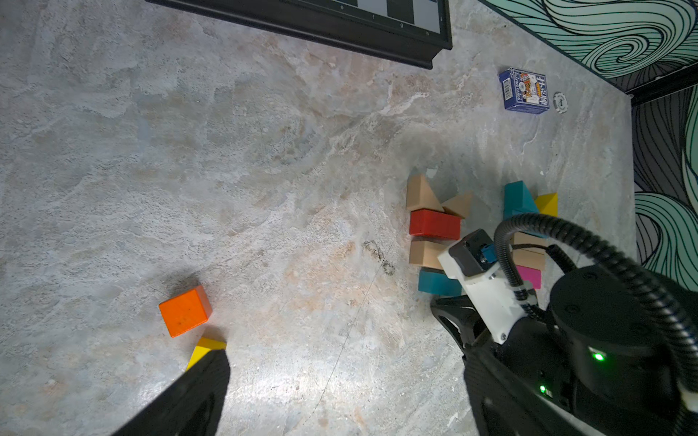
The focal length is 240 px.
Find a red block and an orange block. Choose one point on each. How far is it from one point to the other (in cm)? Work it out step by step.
Red block: pixel (434, 224), depth ≈ 30.8 cm
Orange block: pixel (185, 311), depth ≈ 20.9 cm
Offset across the image ≈ 25.9 cm
Depth offset = 30.8 − 20.9 = 9.9 cm
Straight-line distance = √(offset across the image² + depth offset²) = √(25.9² + 9.9²) = 27.7 cm
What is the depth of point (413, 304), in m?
0.320
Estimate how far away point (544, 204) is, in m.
0.392
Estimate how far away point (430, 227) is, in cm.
30.6
